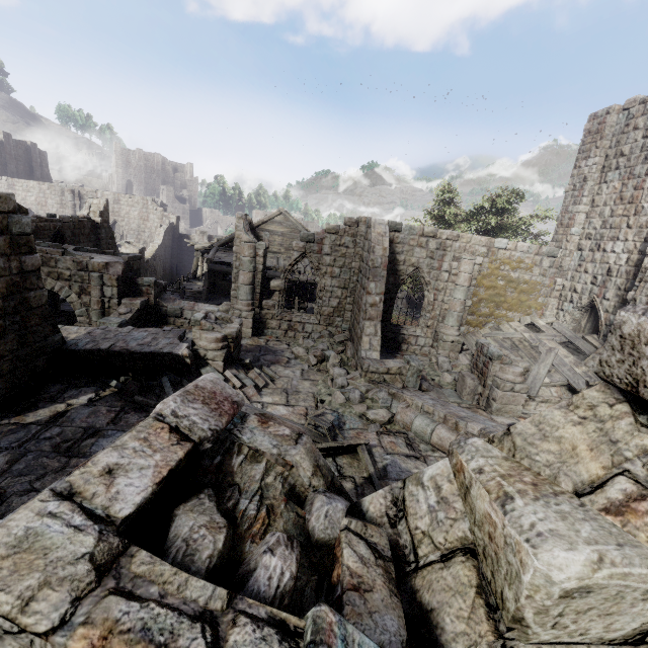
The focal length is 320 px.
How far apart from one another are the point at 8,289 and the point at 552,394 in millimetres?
16858

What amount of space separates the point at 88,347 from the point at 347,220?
10795 millimetres

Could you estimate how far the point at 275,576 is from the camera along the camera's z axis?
1.11 metres

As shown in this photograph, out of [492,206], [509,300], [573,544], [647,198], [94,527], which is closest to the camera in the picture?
[94,527]

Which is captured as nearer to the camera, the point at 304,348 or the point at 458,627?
the point at 458,627

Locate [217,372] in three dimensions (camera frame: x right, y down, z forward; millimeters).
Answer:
(-3220, 1450, 9766)

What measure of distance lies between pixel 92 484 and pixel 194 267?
27835 mm

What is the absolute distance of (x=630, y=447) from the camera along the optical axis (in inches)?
62.8

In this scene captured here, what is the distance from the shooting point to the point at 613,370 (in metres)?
1.76

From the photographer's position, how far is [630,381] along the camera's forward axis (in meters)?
1.66

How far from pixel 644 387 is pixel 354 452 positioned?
7.15 metres

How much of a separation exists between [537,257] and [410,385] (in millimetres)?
9824

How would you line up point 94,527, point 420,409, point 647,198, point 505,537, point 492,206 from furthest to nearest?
point 492,206
point 647,198
point 420,409
point 505,537
point 94,527

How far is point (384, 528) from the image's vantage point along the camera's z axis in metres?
1.74

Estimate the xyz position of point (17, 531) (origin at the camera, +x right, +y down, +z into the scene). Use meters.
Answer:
(-0.82, 0.55, 0.87)

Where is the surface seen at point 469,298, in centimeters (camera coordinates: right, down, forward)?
(698, -124, 1557)

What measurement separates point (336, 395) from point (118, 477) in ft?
30.8

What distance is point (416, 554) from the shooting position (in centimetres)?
167

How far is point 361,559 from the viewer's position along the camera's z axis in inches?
55.4

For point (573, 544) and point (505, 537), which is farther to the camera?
point (505, 537)

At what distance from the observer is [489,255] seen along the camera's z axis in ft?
50.2

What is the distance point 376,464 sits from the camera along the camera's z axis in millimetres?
7852

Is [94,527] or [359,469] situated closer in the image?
[94,527]
